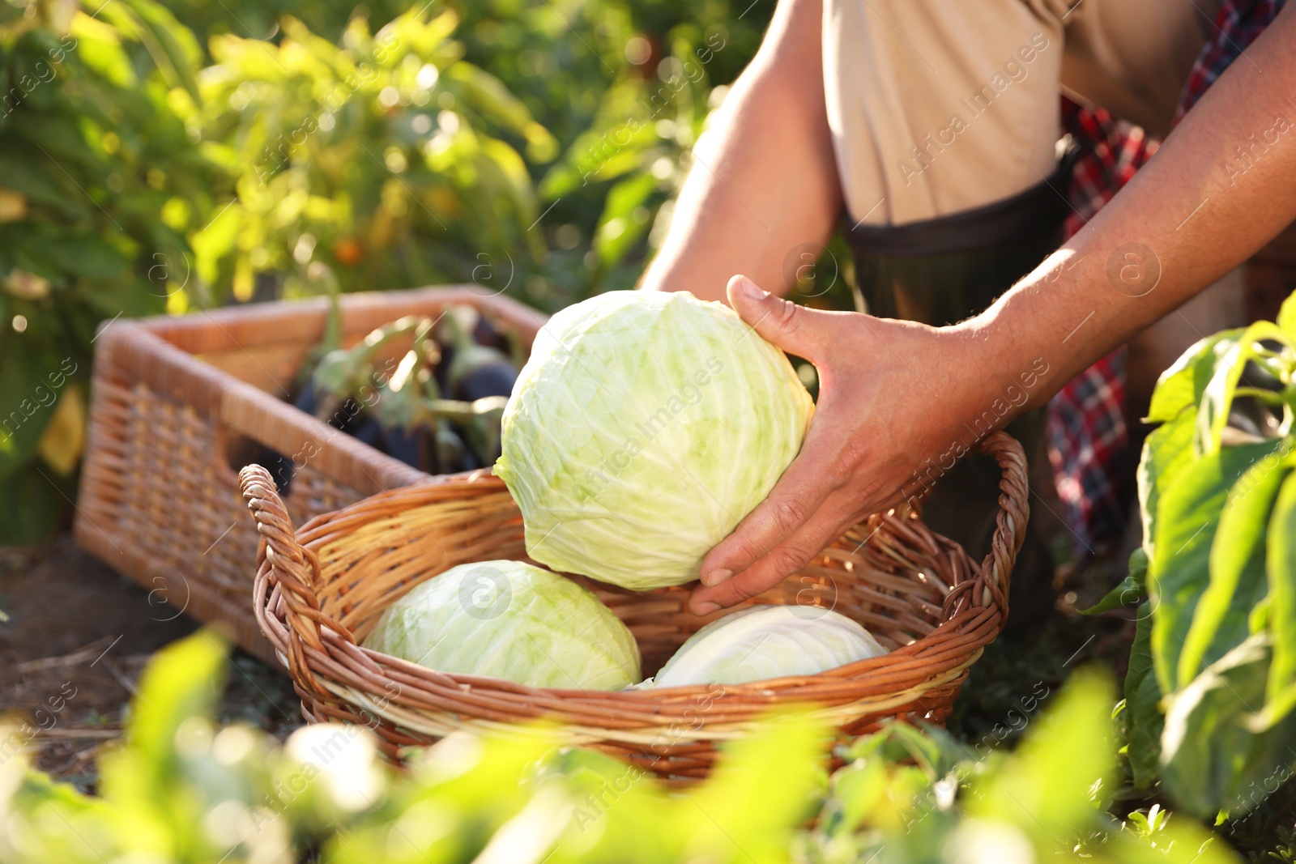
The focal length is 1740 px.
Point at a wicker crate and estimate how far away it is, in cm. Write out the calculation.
Pixel: (214, 427)
Endpoints: (90, 551), (463, 287)
Apparent size = sqrt((463 - 90)**2 + (551 - 287)**2) = 457 px
Real size ~ 33.6 cm
Distance = focal length * real size / apparent size = 1740 * 33.6 / 457 = 127.9 cm
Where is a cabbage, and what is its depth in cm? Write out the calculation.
Pixel: (645, 434)
Endpoints: (526, 546), (757, 336)
Apparent size = sqrt((757 - 526)**2 + (546 - 336)**2) = 312 px
Real size ~ 17.1 cm
Distance = focal length * real size / apparent size = 1740 * 17.1 / 312 = 95.4 cm
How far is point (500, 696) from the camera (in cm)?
84.7
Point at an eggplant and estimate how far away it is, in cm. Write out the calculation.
Pixel: (473, 364)
Endpoints: (442, 319), (496, 395)
Apparent size = sqrt((496 - 442)**2 + (395 - 319)**2) = 93 px
Real size ~ 7.2 cm
Distance = focal length * real size / apparent size = 1740 * 7.2 / 93 = 134.7 cm
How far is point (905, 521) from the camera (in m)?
1.068
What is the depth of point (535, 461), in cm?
96.4
